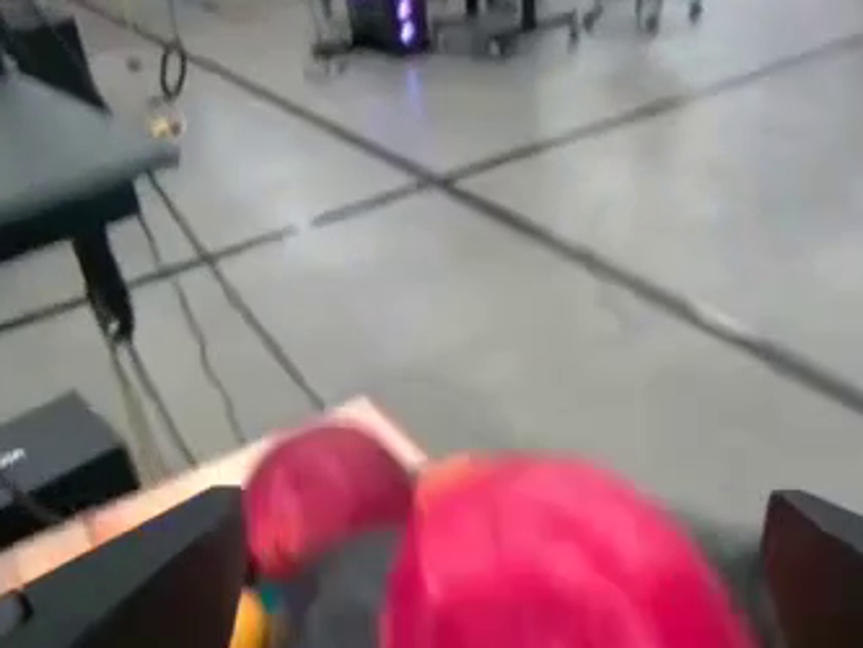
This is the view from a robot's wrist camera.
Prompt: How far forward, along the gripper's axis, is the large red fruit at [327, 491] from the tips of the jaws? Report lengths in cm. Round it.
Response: 10 centimeters.

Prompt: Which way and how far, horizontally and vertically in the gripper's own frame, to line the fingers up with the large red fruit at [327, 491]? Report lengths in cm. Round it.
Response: Left: 4 centimeters; down: 5 centimeters.

